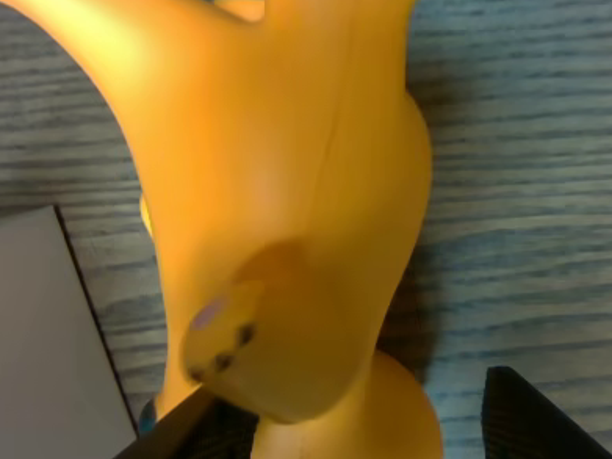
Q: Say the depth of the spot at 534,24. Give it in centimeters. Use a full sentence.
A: From the viewpoint of this photo, the spot at 534,24 is 11.9 centimeters away.
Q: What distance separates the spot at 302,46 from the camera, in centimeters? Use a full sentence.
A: From where the picture was taken, the spot at 302,46 is about 8.0 centimeters away.
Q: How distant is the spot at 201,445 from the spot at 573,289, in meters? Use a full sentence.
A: In the real scene, the spot at 573,289 and the spot at 201,445 are separated by 0.109 meters, point to point.
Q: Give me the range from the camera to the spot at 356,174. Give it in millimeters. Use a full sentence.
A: The estimated depth of the spot at 356,174 from the camera is 83 millimeters.
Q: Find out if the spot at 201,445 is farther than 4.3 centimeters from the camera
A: Yes.
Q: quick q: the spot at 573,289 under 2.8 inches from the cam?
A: No.
